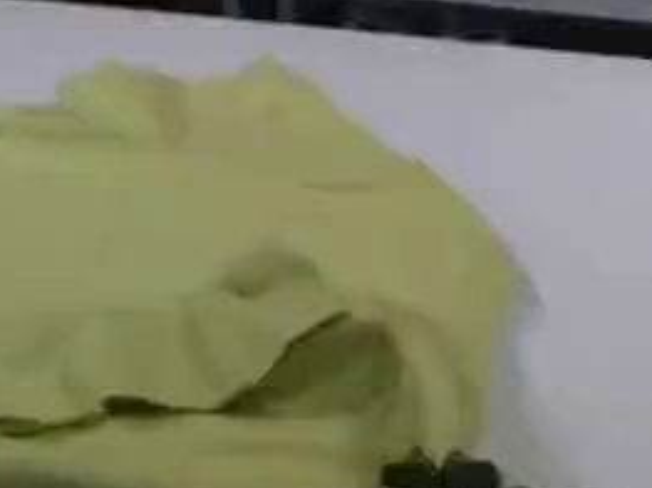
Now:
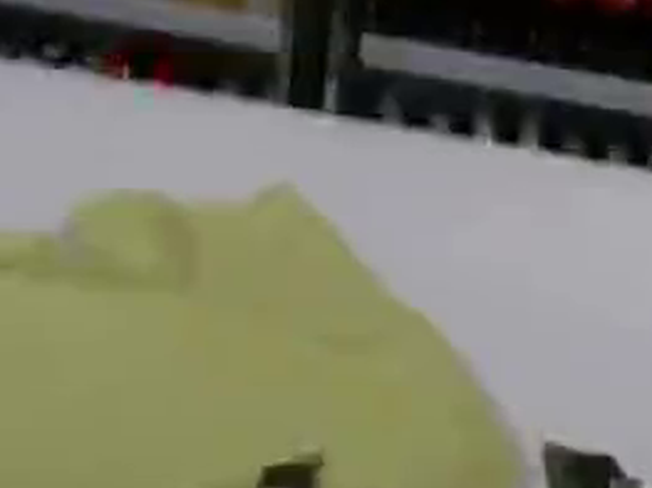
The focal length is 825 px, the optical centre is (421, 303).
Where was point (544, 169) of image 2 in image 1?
[525, 62]
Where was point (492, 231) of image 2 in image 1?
[464, 127]
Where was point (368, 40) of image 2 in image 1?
out of view
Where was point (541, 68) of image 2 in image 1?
out of view
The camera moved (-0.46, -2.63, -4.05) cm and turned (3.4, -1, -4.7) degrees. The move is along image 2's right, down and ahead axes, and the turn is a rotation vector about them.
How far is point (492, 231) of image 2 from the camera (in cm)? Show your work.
Same point in image 1: (464, 127)
Lens distortion: small
With the camera's turn undone = (464, 127) rotated by (-3.4, 1, 4.7) degrees = (490, 182)
Shift in y = 182 - 231 = -49 px
Pixels from centre = 182 - 303 = -121 px
Depth = (focal length * move down - pixels from centre * move ahead) / shift = (825 * (-2.63) - (-121) * (-4.05)) / (-49) = (-2169.75 - 490.05) / (-49) = -2659.8 / (-49) = 54.3 cm
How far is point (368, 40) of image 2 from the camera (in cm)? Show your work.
Same point in image 1: out of view, so can't triangulate
Depth by eye ~ 109.3 cm
